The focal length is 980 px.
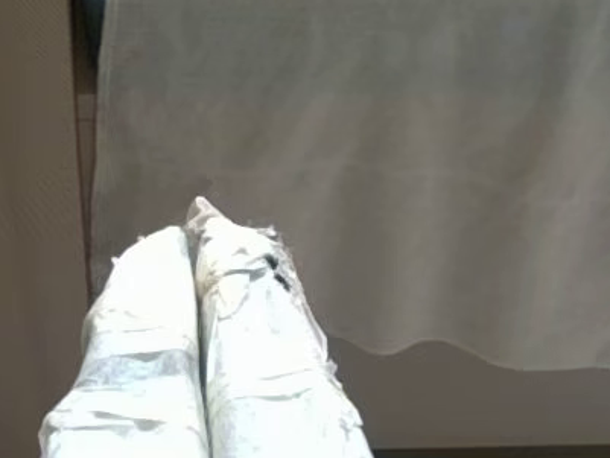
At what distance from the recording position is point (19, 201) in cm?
40.3

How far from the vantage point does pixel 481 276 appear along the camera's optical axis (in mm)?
508

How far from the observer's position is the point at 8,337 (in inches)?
19.50

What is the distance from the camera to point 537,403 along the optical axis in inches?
26.24

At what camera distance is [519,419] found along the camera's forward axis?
68.5cm

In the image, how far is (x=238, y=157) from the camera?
41.2 cm

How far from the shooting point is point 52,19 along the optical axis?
0.326 m

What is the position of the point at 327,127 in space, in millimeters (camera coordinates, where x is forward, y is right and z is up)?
(410, 6, 40)

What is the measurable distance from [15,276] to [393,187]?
17.7 centimetres

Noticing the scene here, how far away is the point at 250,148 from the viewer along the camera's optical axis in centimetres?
41.0

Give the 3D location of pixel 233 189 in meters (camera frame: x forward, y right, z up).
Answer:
(0.425, -0.033, 0.016)

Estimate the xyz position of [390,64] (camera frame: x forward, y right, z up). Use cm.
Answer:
(39.1, 2.9, 6.1)

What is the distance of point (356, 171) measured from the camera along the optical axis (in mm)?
434
